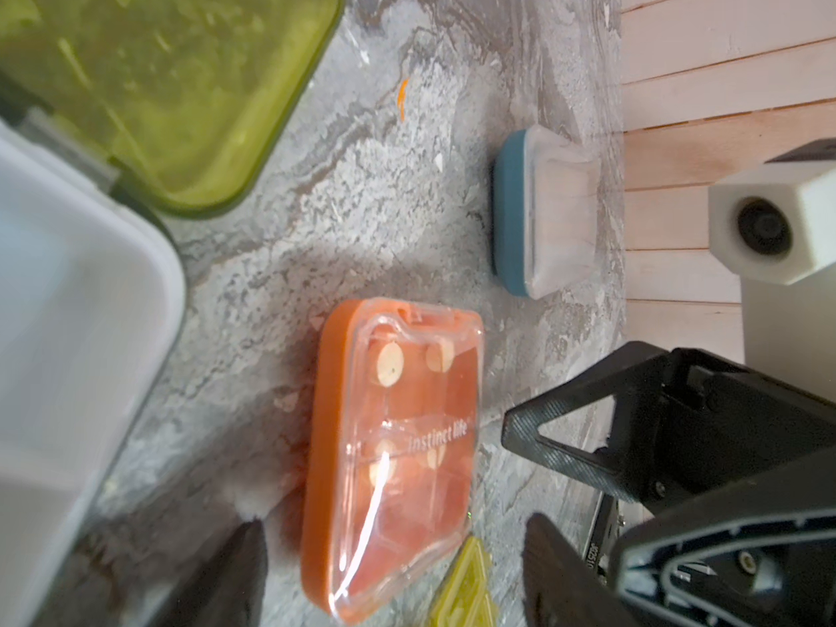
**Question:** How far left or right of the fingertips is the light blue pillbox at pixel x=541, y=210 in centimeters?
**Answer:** For the light blue pillbox at pixel x=541, y=210: 6.2 centimeters to the right.

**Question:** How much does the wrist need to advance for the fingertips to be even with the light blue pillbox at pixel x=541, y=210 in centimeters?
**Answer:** 11.9 centimeters ahead.

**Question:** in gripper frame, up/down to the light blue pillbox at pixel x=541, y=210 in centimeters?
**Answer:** Nudge it 2.7 centimeters up.

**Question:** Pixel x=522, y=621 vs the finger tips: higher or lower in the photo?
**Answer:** Pixel x=522, y=621 is lower in the photo.

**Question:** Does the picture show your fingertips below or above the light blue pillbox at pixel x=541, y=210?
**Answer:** The fingertips appear below the light blue pillbox at pixel x=541, y=210 in the picture.

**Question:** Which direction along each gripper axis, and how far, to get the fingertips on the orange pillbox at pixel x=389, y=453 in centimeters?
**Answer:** Move the gripper 0.1 centimeters to the left, 0.6 centimeters up and 1.5 centimeters forward.

